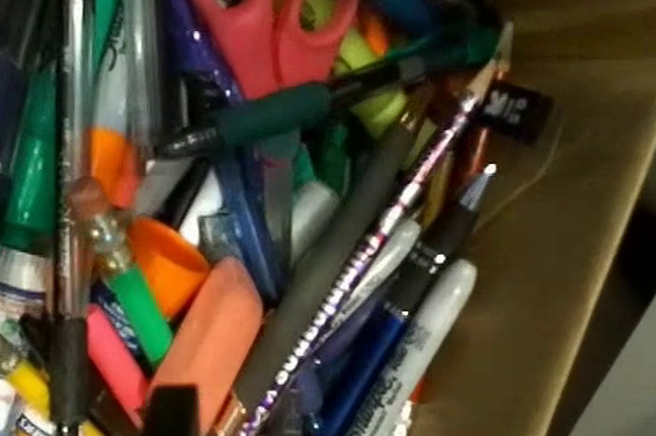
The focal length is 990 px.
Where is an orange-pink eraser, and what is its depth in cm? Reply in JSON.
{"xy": [224, 320], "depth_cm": 27.4}
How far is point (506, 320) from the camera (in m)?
0.29
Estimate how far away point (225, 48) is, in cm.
26.7
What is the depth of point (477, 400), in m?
0.29
